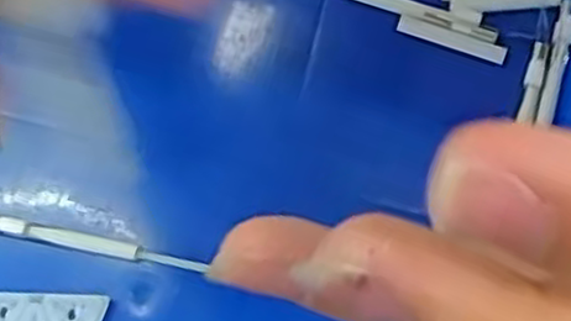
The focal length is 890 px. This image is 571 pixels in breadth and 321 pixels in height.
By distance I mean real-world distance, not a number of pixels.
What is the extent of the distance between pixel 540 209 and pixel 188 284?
184mm

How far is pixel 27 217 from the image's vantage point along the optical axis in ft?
0.855

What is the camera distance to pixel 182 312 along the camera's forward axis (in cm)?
25.7

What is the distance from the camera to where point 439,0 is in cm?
27.5

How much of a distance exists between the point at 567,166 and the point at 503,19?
0.194 metres

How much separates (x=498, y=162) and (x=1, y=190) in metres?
0.210

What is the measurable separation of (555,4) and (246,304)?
0.131m

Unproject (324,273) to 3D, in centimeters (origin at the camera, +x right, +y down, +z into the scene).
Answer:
(0.5, 1.3, 10.5)

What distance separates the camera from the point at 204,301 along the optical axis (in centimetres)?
25.7

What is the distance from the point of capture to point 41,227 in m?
0.261

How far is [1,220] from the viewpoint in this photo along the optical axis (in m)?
0.258

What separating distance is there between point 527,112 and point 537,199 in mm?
186

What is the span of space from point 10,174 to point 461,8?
147 millimetres

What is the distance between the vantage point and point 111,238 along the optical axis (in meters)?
0.259

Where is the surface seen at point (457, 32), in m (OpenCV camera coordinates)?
(0.053, -0.039, 0.270)

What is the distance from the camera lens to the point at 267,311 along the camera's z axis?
0.256 metres

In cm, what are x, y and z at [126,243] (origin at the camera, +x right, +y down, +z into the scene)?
(-4.7, 2.4, 25.9)

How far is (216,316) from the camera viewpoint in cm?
25.7
